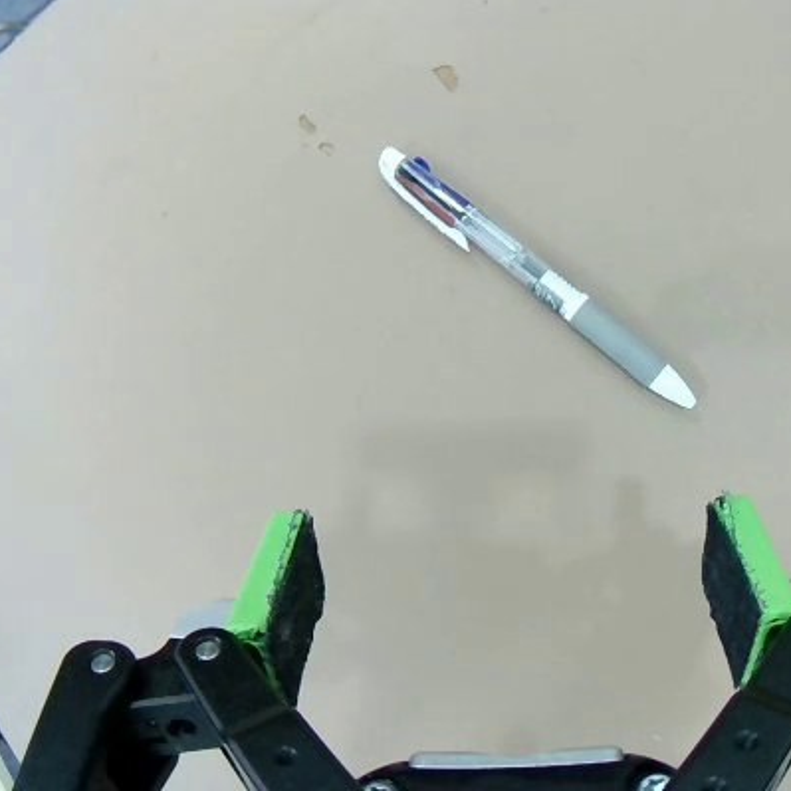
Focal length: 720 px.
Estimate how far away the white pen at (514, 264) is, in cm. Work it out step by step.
Physical span ≈ 14.1 cm
Edges: (383, 155), (688, 408)
Apparent span = √((688 − 383)² + (408 − 155)²) = 396 px
Depth = focal length × physical span / apparent span = 720 × 14.1 / 396 = 25.6 cm
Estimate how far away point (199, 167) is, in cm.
27.5
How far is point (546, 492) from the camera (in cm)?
24.2
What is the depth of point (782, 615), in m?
0.101
